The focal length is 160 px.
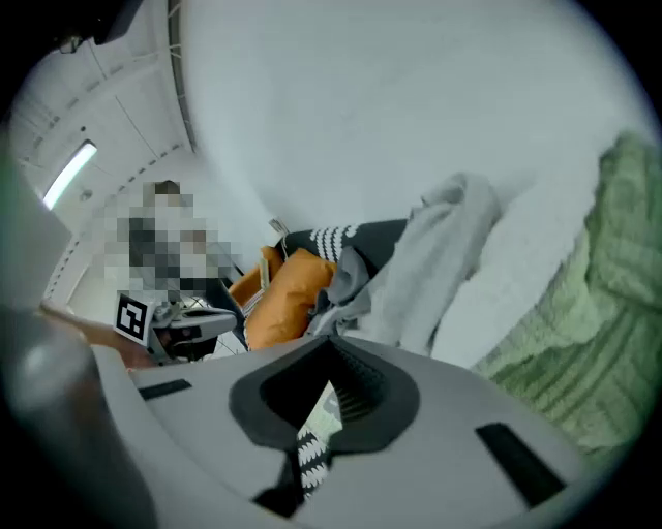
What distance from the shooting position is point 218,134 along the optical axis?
2.755 ft

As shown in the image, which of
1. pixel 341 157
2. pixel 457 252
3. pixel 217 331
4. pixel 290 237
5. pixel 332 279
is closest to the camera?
pixel 457 252

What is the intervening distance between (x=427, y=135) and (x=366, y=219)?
0.953ft

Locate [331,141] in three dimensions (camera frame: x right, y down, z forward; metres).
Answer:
(-0.005, -0.338, 0.367)

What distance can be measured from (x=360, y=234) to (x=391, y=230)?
105 millimetres

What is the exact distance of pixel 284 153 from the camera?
0.54m

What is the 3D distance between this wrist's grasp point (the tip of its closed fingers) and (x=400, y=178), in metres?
0.36

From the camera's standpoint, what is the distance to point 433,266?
16.4 centimetres

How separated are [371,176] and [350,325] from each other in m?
0.41

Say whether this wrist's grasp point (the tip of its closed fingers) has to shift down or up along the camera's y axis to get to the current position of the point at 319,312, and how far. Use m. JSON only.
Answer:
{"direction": "down", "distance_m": 0.122}

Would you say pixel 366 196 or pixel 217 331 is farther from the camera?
pixel 366 196

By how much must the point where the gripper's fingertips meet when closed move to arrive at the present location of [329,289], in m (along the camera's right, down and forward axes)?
(-0.005, 0.033, 0.396)

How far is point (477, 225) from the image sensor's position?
0.12m

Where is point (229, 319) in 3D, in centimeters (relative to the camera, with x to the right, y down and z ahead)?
(-16.8, 9.1, 21.7)

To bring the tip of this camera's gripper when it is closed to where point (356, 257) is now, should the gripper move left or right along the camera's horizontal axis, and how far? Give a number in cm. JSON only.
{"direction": "right", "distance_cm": 7.5}

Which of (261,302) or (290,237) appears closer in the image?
(261,302)

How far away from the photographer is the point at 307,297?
0.55m

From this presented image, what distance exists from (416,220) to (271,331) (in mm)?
548

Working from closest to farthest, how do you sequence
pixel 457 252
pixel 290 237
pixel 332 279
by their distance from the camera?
1. pixel 457 252
2. pixel 332 279
3. pixel 290 237

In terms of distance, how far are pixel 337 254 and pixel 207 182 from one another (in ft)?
9.60

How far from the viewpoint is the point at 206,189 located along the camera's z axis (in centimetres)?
206.7

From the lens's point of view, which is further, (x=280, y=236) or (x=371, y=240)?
(x=280, y=236)

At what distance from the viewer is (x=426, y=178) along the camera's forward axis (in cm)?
26.9

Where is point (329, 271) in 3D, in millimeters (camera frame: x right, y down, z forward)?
(-14, 28, 569)

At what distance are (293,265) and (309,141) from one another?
479 mm

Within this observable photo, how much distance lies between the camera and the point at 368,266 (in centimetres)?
46.6

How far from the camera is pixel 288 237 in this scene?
3.358ft
